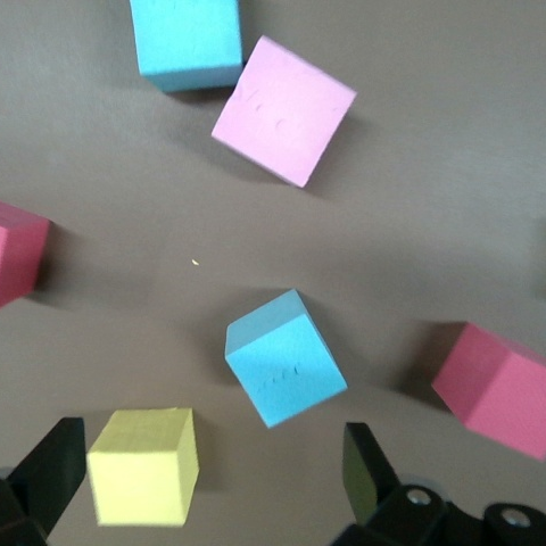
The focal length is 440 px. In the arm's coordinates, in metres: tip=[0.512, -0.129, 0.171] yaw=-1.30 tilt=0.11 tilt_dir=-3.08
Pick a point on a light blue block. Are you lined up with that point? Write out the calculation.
Light blue block: at (280, 358)
Spot straight below the gripper: (234, 313)
Offset right in the picture ≈ 0.031 m
Offset up in the picture ≈ -0.014 m
Picture right, in the arm's axes = (cos(yaw), sin(yaw)) = (cos(-1.30), sin(-1.30)) = (0.267, -0.964)
Picture up, in the arm's axes = (-sin(yaw), cos(yaw)) = (0.964, 0.267)
Move = offset right · picture right + offset up · picture up = 0.031 · (0.267, -0.964) + (-0.014) · (0.964, 0.267) = (-0.005, -0.034) m
Target = tip + move = (0.512, -0.129) + (-0.005, -0.034) = (0.507, -0.163) m
Distance to move = √((-0.005)² + (-0.034)²) = 0.034 m
Lined up (within 0.02 m)? 0.034 ≥ 0.02, so no
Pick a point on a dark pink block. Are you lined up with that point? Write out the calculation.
Dark pink block: at (507, 393)
Spot straight below the gripper: (234, 313)
Offset right in the picture ≈ 0.181 m
Offset up in the picture ≈ -0.041 m
Picture right, in the arm's axes = (cos(yaw), sin(yaw)) = (cos(-1.30), sin(-1.30)) = (0.267, -0.964)
Picture up, in the arm's axes = (-sin(yaw), cos(yaw)) = (0.964, 0.267)
Move = offset right · picture right + offset up · picture up = 0.181 · (0.267, -0.964) + (-0.041) · (0.964, 0.267) = (0.009, -0.185) m
Target = tip + move = (0.512, -0.129) + (0.009, -0.185) = (0.521, -0.314) m
Distance to move = √(0.009² + (-0.185)²) = 0.185 m
Lined up (within 0.02 m)? 0.185 ≥ 0.02, so no
